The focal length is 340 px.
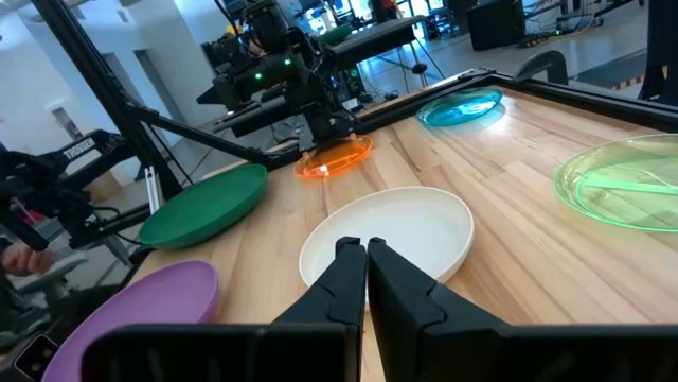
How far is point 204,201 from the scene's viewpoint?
69.7cm

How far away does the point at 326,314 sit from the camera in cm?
6.1

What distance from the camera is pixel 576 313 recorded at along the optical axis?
0.240 m

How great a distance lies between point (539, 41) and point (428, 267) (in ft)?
13.511

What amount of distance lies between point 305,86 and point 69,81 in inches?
150.21

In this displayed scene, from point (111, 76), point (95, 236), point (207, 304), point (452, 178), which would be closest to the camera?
point (207, 304)

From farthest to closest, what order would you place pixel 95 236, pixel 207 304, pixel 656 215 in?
1. pixel 95 236
2. pixel 207 304
3. pixel 656 215

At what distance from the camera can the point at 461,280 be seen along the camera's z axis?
0.301 meters

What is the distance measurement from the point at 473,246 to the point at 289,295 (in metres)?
0.194

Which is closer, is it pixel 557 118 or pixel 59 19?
pixel 557 118

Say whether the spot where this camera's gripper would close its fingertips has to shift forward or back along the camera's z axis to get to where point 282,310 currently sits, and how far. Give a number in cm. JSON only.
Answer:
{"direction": "forward", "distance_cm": 24.0}

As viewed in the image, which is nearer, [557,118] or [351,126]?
[557,118]

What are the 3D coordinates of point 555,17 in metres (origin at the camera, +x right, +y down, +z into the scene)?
(2.355, -1.895, 3.674)

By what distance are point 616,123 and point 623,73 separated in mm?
2638

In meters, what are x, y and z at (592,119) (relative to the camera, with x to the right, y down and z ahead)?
(0.335, -0.097, 0.447)

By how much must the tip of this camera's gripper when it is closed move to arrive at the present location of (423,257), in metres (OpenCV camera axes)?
(0.074, 0.045, 0.233)

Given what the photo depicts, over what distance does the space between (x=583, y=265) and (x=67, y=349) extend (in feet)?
1.720

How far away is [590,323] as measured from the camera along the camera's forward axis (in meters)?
0.231

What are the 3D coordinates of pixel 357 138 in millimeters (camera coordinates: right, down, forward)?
(41, -114, 721)

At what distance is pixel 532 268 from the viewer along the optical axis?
28.5cm

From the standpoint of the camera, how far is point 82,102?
342.7 cm

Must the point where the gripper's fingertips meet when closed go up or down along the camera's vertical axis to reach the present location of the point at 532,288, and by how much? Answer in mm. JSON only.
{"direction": "down", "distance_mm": 57}

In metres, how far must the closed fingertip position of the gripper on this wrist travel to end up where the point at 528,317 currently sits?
0.206

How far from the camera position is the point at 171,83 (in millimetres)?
4443

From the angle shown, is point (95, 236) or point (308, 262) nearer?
point (308, 262)

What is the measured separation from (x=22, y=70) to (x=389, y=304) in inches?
177.04

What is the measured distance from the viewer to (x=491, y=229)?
341 millimetres
